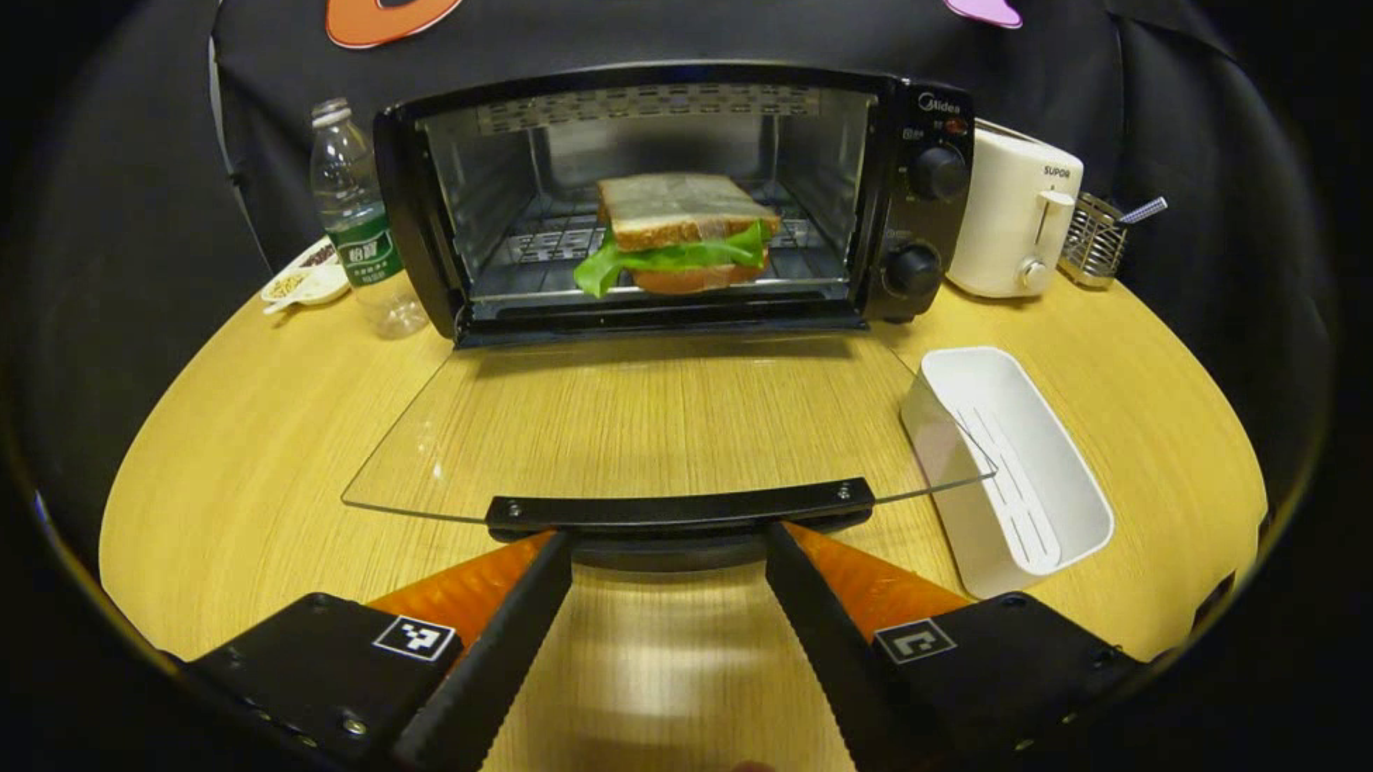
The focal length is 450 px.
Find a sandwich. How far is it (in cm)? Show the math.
Position in the image: (688, 229)
Edge pixels: (606, 235), (776, 232)
Apparent span = √((776 − 606)² + (235 − 232)²) = 170 px
Physical span ≈ 9.4 cm
Distance from the camera = focal length × physical span ÷ apparent span = 450 × 9.4 ÷ 170 = 24.9 cm
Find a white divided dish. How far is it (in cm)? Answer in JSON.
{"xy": [1026, 520], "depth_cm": 15.8}
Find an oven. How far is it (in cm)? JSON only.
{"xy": [837, 145], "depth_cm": 24.1}
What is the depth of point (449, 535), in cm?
18.2
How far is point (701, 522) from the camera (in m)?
0.14
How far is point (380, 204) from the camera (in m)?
0.25
